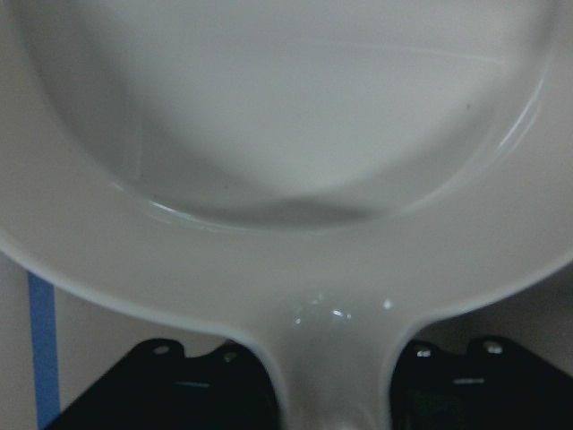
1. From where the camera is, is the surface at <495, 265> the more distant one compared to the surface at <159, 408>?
Yep.
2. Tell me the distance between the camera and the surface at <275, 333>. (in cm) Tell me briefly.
10.3 cm from the camera.
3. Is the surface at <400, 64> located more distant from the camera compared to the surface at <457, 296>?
Yep.
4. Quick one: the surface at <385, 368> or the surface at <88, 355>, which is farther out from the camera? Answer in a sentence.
The surface at <88, 355> lies farther out.
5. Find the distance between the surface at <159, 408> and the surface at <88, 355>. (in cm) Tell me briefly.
Straight line: 11.3 cm.
